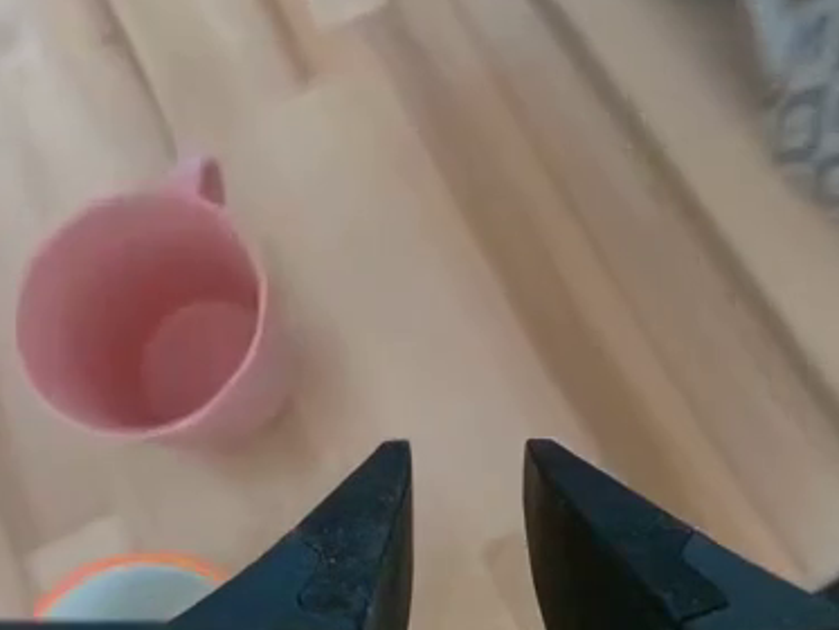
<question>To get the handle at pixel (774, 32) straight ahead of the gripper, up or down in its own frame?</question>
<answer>Up</answer>
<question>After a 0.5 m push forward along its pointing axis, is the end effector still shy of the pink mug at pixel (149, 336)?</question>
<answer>No</answer>
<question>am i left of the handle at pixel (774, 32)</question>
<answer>Yes</answer>
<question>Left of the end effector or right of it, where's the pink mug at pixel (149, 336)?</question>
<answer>Left</answer>
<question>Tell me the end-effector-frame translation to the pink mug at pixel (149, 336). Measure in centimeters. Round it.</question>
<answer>Left: 13 cm, down: 6 cm, forward: 22 cm</answer>
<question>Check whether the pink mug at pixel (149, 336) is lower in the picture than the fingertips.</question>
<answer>No</answer>
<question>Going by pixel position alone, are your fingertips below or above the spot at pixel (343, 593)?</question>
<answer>Above</answer>
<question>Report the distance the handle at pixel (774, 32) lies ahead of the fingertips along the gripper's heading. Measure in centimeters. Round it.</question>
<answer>9 cm</answer>
